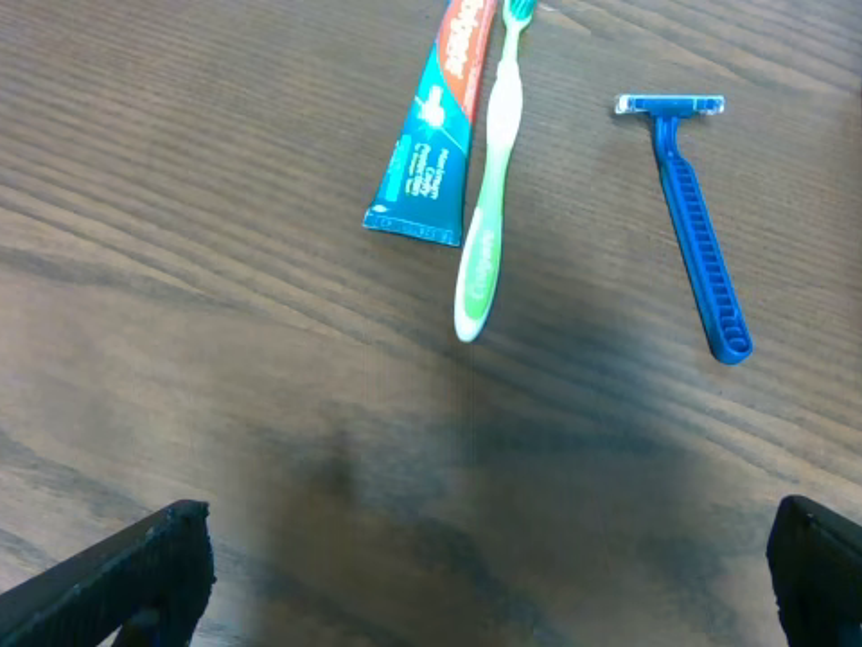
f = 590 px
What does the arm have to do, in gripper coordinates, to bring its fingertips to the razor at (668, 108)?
Move 3.1 in right, 1.8 in up and 7.4 in forward.

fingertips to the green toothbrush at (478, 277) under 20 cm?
yes

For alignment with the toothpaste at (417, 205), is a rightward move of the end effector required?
no

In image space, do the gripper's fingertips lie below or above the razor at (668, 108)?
The gripper's fingertips appear below the razor at (668, 108) in the 2D image.

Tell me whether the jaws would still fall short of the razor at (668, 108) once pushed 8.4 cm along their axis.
yes

